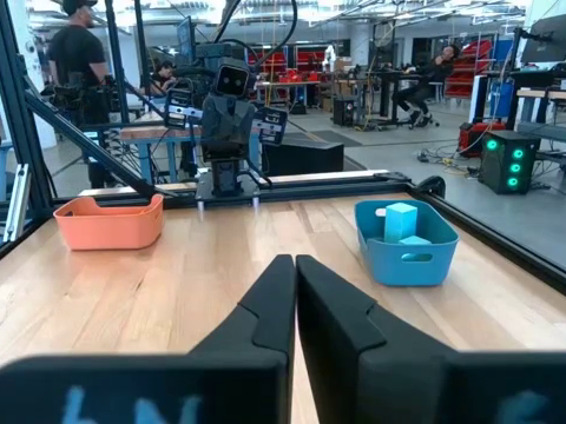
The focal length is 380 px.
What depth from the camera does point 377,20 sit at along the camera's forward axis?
5134 mm

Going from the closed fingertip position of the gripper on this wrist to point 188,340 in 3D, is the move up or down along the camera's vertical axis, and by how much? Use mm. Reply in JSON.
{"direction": "down", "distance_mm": 110}

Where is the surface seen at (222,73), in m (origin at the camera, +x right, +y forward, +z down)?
(-0.097, 0.591, -0.219)

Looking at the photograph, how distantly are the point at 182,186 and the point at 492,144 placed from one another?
3.621m

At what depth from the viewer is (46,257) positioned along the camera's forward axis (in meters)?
0.546

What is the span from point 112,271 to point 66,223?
0.113 metres

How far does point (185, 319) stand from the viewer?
0.402m

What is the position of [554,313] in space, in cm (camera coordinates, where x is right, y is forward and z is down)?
(28.0, 40.6, 10.5)

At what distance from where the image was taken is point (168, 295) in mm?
447

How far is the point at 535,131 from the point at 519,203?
2.766ft

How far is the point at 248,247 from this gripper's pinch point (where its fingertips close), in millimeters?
461

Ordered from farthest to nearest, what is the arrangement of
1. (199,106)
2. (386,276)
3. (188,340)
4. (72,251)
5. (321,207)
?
(321,207), (199,106), (72,251), (386,276), (188,340)

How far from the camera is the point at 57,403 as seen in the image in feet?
0.105

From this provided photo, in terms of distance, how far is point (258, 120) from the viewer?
24.60 inches

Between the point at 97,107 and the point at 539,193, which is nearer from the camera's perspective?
the point at 97,107

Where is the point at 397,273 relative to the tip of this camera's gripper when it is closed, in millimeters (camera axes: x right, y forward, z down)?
(130, 342, 55)

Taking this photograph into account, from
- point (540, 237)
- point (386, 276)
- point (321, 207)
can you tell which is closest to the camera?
point (386, 276)

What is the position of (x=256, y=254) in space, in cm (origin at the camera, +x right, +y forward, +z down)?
(-3.9, 54.4, 6.1)

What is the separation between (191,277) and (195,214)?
235 mm

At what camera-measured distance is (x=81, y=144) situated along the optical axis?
668 mm

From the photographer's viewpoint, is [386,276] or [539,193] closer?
[386,276]

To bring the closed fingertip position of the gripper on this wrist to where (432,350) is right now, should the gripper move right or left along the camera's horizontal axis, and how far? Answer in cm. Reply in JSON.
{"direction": "right", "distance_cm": 1.9}

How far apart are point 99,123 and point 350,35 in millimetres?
4343

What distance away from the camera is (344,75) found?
17.848 ft

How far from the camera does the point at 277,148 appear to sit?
278.5 cm

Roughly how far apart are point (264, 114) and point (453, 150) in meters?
4.699

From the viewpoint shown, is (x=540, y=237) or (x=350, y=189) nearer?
(x=350, y=189)
